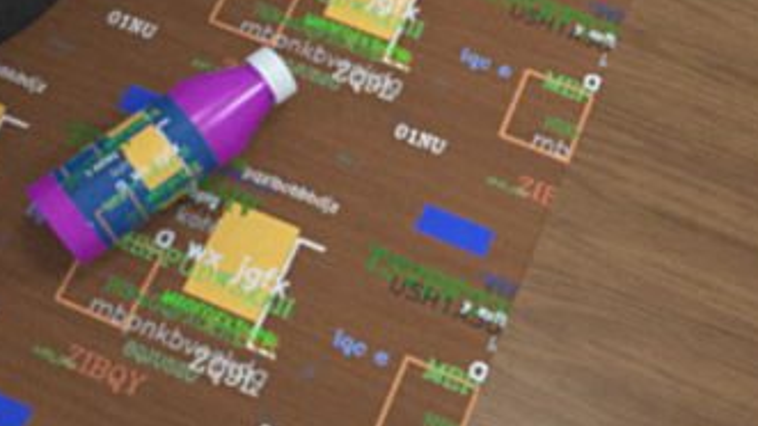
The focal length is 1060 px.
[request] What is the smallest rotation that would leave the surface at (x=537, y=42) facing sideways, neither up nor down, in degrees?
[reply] 90 deg
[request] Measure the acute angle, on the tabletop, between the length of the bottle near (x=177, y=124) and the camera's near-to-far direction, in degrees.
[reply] 48 deg
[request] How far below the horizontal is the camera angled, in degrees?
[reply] 71 deg
